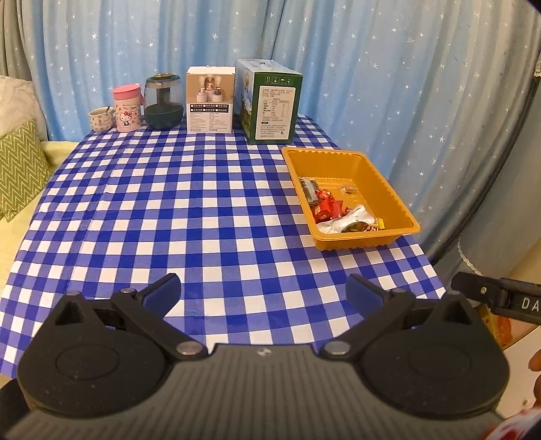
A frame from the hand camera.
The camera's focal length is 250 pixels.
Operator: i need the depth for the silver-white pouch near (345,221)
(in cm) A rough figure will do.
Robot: approx. 42 cm
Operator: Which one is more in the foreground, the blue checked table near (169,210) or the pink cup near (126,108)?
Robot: the blue checked table
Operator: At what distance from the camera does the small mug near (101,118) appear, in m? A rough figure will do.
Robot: approx. 0.63 m
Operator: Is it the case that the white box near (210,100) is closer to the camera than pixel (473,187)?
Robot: yes
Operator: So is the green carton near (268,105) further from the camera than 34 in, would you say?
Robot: no
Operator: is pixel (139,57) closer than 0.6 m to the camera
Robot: no
